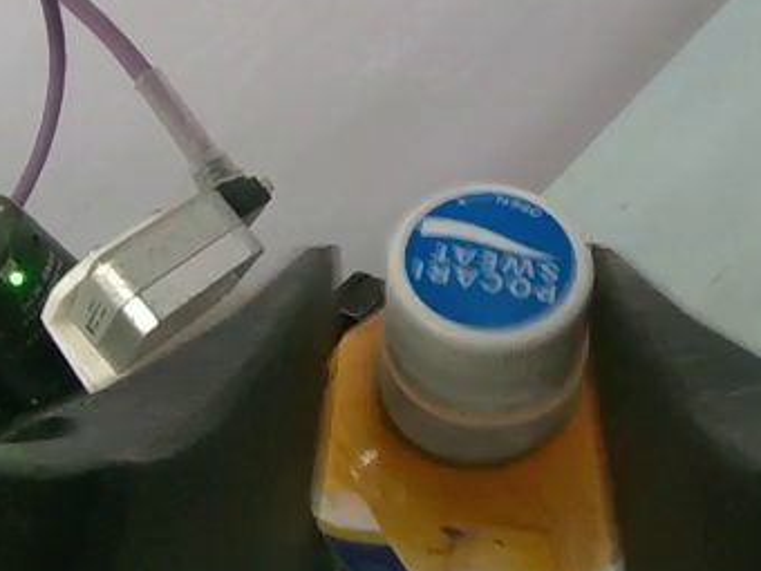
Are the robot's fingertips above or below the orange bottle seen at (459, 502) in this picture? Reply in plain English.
The robot's fingertips appear above the orange bottle seen at (459, 502) in the picture.
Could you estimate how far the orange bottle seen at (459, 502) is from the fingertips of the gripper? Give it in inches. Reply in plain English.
Distance from the claw tips to the orange bottle seen at (459, 502) is estimated at 1.5 inches.
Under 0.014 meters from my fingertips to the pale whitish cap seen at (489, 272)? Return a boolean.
False
